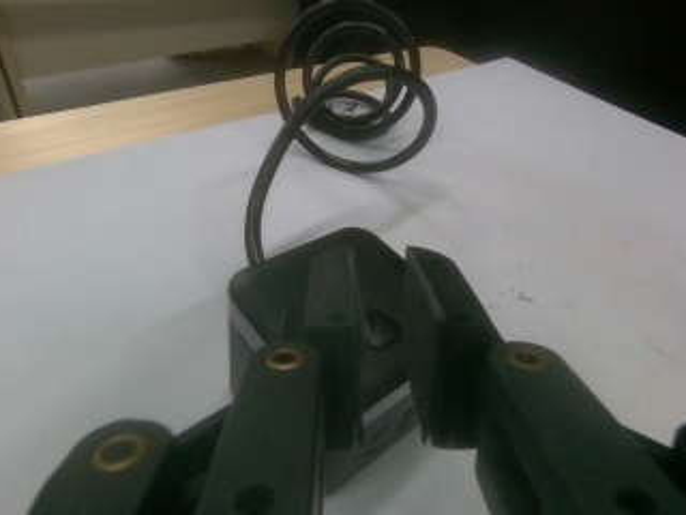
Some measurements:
In camera coordinates, the point at <511, 187> has a depth of 0.323m.
In this photo, of the point at <146, 39> and the point at <277, 290>, the one closer to the camera is the point at <277, 290>.
From the lens, the point at <131, 260> is about 0.219m away.
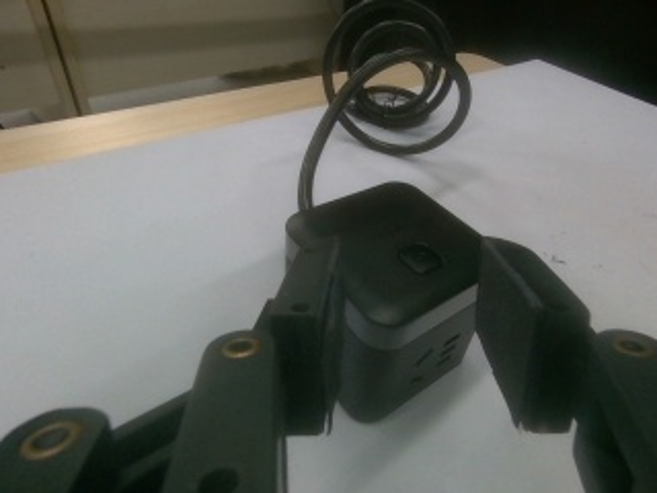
In camera coordinates, the point at <157, 126> has a depth of 0.363m.
In this photo, of the point at <138, 395> and the point at <567, 266>, the one closer to the camera is the point at <138, 395>.
From the lens, the point at <175, 204> is about 0.253m away.
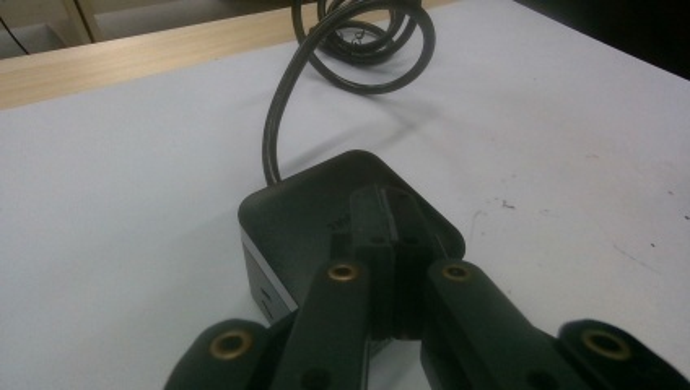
In camera coordinates, the point at <90, 30> has a depth of 1.150m.
In this photo, of the point at <672, 273> and the point at <163, 62>, the one closer to the camera is the point at <672, 273>.
From the lens, the point at <114, 251> is about 0.161m away.
